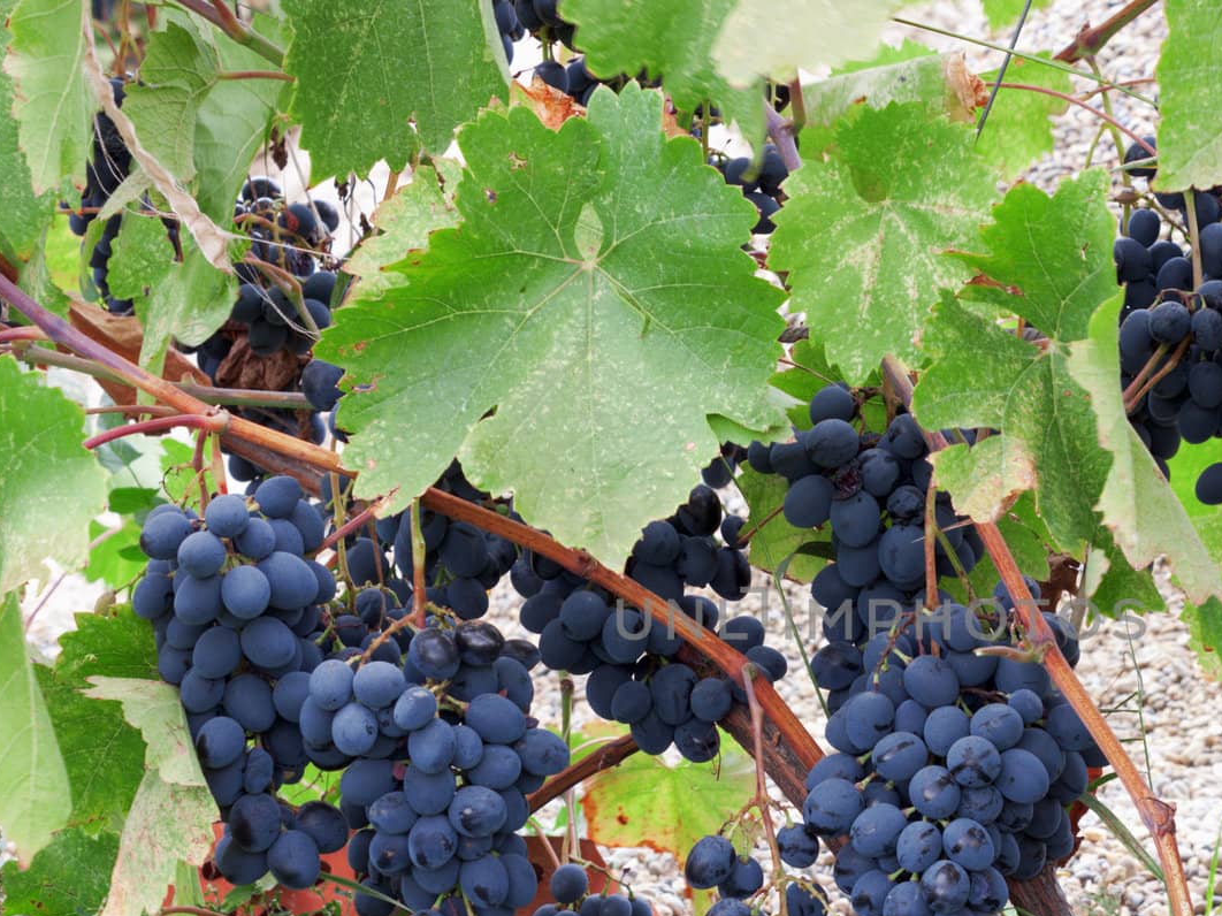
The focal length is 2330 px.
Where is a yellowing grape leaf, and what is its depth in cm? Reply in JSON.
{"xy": [569, 326], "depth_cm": 78.9}
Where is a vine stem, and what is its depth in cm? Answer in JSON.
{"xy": [1148, 814], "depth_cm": 75.7}
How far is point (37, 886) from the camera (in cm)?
91.6
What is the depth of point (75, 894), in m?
0.92
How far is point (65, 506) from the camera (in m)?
0.76
